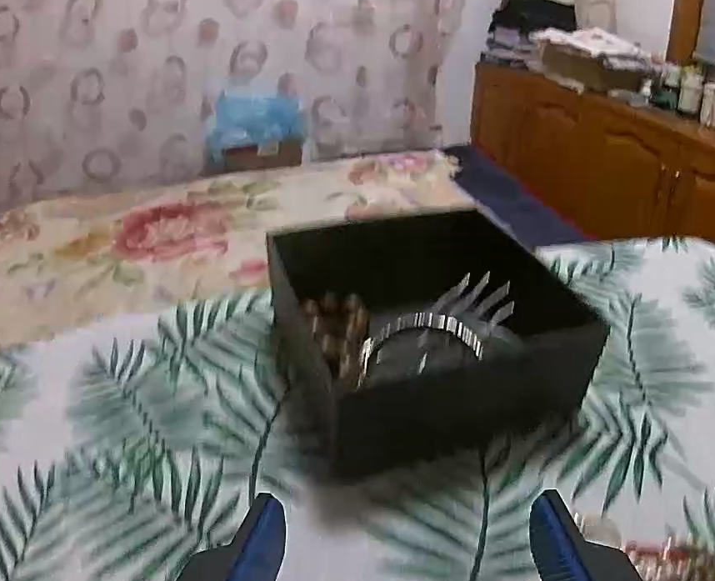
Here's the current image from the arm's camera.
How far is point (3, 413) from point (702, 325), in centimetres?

I'd say 45.2 centimeters.

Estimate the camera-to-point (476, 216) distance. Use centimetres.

The camera is 29.9 centimeters from point (476, 216).

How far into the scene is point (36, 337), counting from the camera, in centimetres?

74.5 centimeters from the camera.

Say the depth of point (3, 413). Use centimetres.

23.4 centimeters, roughly.

